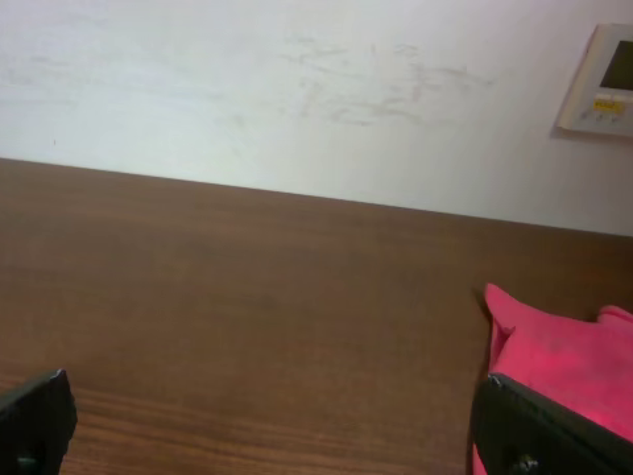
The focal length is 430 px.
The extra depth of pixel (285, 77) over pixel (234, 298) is 0.158 m.
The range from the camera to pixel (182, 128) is 0.579 m.
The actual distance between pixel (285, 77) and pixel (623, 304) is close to 0.471 m.
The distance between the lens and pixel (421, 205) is 0.647 m.
